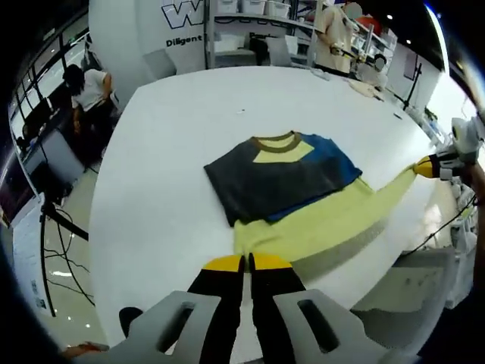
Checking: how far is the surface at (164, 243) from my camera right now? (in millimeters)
239mm
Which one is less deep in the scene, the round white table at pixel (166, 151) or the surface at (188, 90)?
the round white table at pixel (166, 151)
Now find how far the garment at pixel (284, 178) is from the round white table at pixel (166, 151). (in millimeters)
288mm
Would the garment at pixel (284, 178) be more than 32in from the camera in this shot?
no
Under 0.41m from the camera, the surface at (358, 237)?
yes
